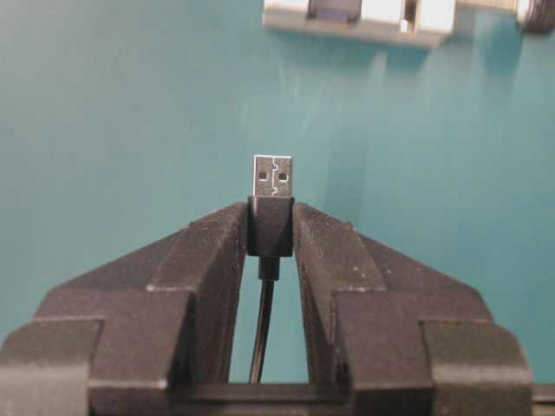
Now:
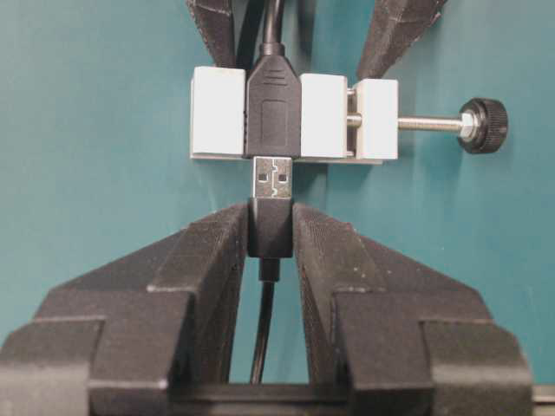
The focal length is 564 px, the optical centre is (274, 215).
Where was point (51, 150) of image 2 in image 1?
[152, 33]
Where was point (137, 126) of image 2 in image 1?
[224, 16]
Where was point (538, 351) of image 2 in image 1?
out of view
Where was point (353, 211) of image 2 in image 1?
[413, 100]
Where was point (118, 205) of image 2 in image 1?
[204, 83]
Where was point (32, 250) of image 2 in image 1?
[131, 116]
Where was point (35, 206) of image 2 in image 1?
[136, 80]
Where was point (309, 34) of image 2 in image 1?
out of view
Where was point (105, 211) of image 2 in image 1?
[193, 87]
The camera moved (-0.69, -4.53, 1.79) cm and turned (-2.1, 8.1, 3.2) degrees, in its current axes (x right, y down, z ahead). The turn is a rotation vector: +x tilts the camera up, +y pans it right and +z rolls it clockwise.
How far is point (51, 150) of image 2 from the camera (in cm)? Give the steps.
In image 1: (152, 33)
Lens distortion: small
Without the rotation = (152, 33) rotated by (2.1, -8.1, -3.2) degrees = (52, 11)
Shift in y = 11 - 150 = -139 px
Pixels from centre = 11 - 215 = -204 px
Depth = (focal length · move down - pixels from centre · move ahead) / shift = (564 · (-4.53) - (-204) · 1.79) / (-139) = (-2554.92 - (-365.16)) / (-139) = -2189.76 / (-139) = 15.8 cm
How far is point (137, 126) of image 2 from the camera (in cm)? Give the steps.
In image 1: (224, 16)
Lens distortion: small
Without the rotation = (224, 16) rotated by (2.1, -8.1, -3.2) degrees = (129, -7)
Shift in y = -7 - 126 = -133 px
Pixels from centre = -7 - 215 = -222 px
Depth = (focal length · move down - pixels from centre · move ahead) / shift = (564 · (-4.53) - (-222) · 1.79) / (-133) = (-2554.92 - (-397.38)) / (-133) = -2157.54 / (-133) = 16.2 cm
